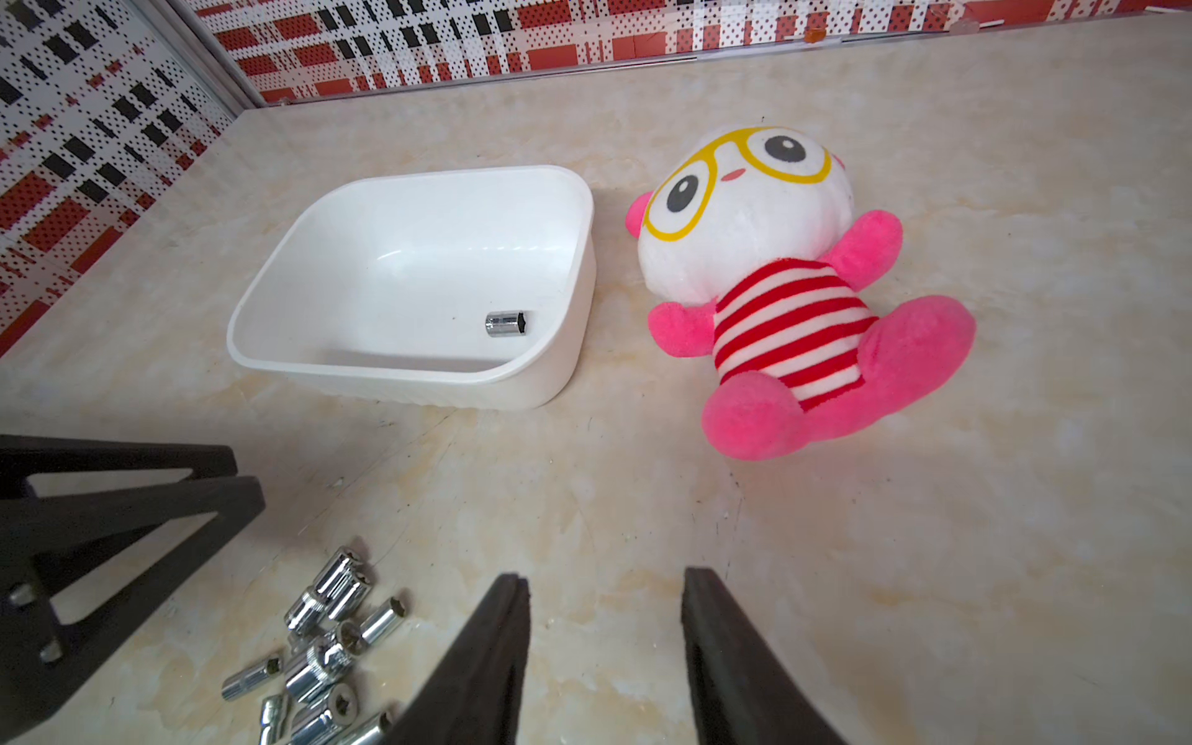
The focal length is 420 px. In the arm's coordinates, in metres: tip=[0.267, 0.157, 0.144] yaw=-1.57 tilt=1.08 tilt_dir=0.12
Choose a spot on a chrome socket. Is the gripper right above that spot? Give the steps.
Chrome socket: pixel (238, 684)
Where the gripper would land: (657, 643)
Offset right in the image ≈ -0.227 m
Offset up in the image ≈ -0.018 m
Image right, in the arm's axes = (cos(yaw), sin(yaw)) = (cos(-1.57), sin(-1.57)) = (0.001, -1.000)
Image up, in the arm's axes = (-sin(yaw), cos(yaw)) = (1.000, 0.001)
Move = offset right × image right + offset up × image up = -0.227 × (0.001, -1.000) + (-0.018) × (1.000, 0.001) = (-0.018, 0.227) m
Goal = tip + move = (0.267, 0.157) + (-0.018, 0.227) = (0.249, 0.384) m
Distance to move = √((-0.018)² + 0.227²) = 0.228 m
Lined up (within 0.02 m)? 0.228 ≥ 0.02, so no
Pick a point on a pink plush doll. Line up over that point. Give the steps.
Pink plush doll: pixel (759, 257)
Where the gripper would land: (657, 643)
Offset right in the image ≈ 0.069 m
Offset up in the image ≈ 0.149 m
Image right, in the arm's axes = (cos(yaw), sin(yaw)) = (cos(-1.57), sin(-1.57)) = (0.001, -1.000)
Image up, in the arm's axes = (-sin(yaw), cos(yaw)) = (1.000, 0.001)
Move = offset right × image right + offset up × image up = 0.069 × (0.001, -1.000) + 0.149 × (1.000, 0.001) = (0.149, -0.069) m
Goal = tip + move = (0.267, 0.157) + (0.149, -0.069) = (0.416, 0.088) m
Distance to move = √(0.149² + (-0.069)²) = 0.164 m
Lined up already (within 0.02 m)? 0.164 ≥ 0.02, so no
